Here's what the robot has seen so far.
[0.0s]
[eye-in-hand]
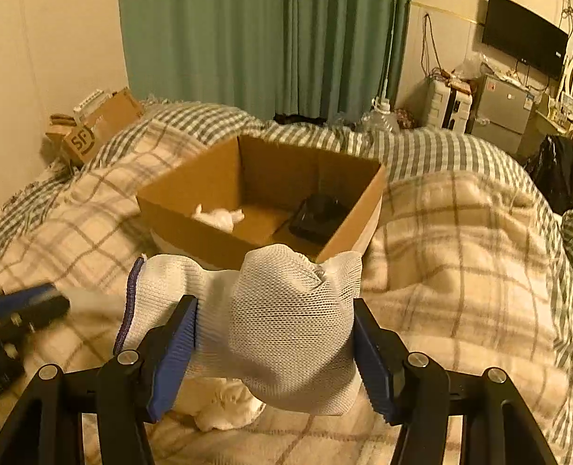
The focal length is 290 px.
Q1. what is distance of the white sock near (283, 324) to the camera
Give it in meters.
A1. about 0.10 m

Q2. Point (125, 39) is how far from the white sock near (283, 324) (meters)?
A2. about 1.09 m

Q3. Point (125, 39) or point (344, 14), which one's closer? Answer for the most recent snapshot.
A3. point (125, 39)

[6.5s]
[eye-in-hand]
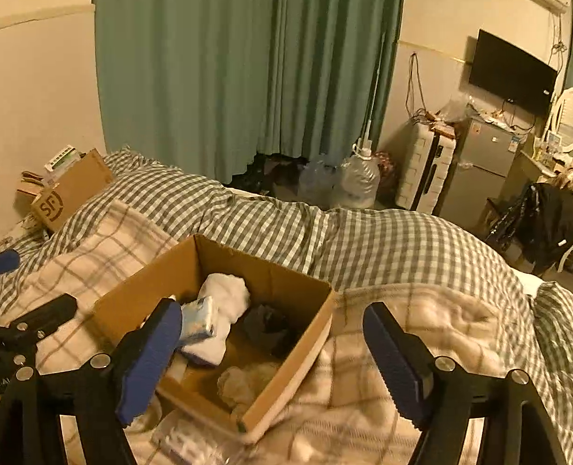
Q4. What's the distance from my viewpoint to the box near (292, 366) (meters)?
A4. about 0.25 m

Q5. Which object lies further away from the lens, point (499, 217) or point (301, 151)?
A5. point (301, 151)

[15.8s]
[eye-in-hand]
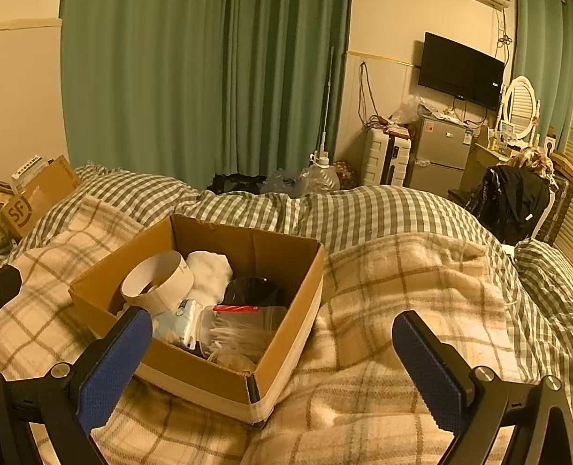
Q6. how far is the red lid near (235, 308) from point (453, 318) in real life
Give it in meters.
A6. about 0.23 m

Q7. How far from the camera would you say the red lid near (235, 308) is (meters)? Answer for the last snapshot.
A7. about 0.29 m

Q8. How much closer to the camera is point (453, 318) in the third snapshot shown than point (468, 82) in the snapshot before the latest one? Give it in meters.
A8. 1.32 m

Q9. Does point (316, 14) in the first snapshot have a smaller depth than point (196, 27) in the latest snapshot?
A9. nope

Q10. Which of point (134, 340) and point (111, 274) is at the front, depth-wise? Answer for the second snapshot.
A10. point (134, 340)

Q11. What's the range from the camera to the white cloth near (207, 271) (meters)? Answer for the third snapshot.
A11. about 0.33 m

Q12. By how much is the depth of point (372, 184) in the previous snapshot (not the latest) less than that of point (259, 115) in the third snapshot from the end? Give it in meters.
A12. 0.35 m

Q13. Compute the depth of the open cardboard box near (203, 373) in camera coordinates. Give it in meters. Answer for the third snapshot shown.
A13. about 0.18 m

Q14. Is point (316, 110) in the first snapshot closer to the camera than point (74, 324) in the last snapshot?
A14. nope

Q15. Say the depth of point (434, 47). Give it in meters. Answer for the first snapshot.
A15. about 1.58 m

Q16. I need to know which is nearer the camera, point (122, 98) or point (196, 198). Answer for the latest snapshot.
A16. point (196, 198)

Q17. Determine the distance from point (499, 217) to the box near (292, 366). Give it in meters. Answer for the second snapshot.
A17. about 1.42 m

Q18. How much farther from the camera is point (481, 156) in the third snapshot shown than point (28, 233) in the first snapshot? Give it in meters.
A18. 1.49 m

